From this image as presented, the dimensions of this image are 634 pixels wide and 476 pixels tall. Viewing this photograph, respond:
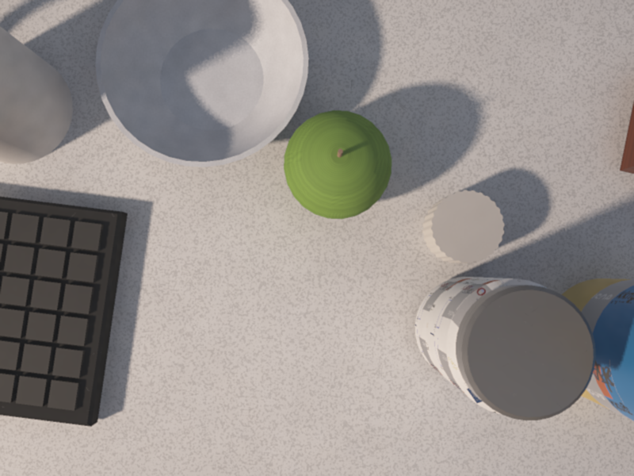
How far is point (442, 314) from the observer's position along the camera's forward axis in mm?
286

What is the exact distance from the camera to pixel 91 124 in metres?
0.362

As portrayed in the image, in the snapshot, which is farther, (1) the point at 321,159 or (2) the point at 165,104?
(2) the point at 165,104

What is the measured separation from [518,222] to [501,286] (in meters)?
0.109

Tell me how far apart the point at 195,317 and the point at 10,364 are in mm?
110

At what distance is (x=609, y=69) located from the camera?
0.365m

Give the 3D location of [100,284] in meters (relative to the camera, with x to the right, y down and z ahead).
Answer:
(-0.131, 0.028, 0.342)

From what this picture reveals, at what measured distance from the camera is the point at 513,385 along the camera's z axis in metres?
0.244

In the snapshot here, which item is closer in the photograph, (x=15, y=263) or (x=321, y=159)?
(x=321, y=159)

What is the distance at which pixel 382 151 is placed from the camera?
1.025 feet

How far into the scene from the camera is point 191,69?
1.181 feet

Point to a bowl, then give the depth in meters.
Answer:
(201, 75), 0.360 meters

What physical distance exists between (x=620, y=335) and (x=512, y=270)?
0.095 meters

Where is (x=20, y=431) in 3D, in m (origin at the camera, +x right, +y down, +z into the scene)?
(-0.183, 0.120, 0.351)

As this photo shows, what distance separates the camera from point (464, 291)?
0.922 ft

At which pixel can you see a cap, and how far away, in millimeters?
(464,228), 331 millimeters

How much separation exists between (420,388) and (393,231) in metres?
0.099

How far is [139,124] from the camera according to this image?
0.339 meters
